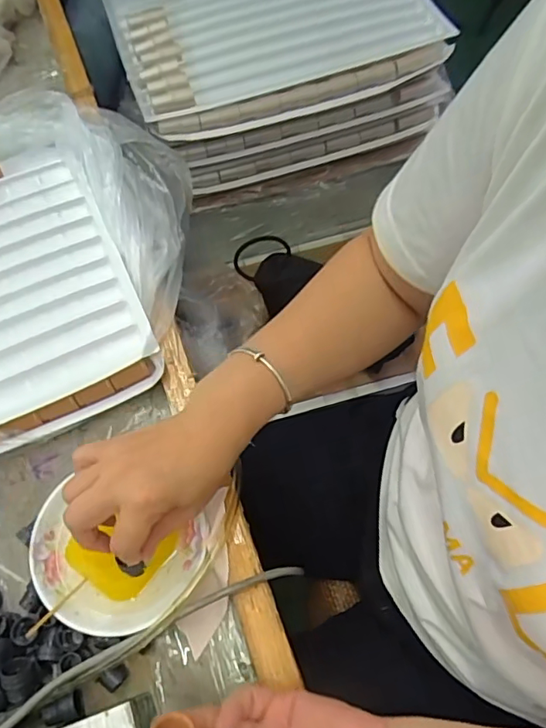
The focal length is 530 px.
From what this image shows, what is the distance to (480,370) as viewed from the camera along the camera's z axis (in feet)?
0.852

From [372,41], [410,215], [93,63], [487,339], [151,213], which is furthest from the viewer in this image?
[93,63]

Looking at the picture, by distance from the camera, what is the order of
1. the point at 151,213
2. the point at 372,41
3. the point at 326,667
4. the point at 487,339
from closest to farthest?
the point at 487,339 < the point at 326,667 < the point at 151,213 < the point at 372,41

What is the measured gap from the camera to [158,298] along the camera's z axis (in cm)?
49.9

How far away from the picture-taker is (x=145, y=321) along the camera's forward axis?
479 millimetres

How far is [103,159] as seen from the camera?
0.542m

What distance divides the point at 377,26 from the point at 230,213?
1.111 feet

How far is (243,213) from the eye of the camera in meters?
0.916

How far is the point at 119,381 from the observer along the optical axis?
1.528 ft

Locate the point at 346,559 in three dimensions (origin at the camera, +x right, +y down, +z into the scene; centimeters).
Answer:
(8.3, 22.8, 59.8)

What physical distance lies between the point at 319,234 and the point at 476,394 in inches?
32.13

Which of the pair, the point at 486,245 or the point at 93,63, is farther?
the point at 93,63

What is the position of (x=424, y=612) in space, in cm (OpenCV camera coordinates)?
(11.3, 18.9, 39.0)

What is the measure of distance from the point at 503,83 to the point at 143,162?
44.1 centimetres

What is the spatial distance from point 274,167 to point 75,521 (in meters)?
0.689

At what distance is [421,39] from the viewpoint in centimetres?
81.3

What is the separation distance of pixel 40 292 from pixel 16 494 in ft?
0.624

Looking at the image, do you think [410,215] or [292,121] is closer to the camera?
[410,215]

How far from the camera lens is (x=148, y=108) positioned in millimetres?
762

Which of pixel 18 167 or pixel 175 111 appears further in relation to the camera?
pixel 175 111

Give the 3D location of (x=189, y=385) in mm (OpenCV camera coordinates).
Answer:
(-76, 22, 467)

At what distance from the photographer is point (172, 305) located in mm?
499

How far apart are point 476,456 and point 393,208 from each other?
0.179m
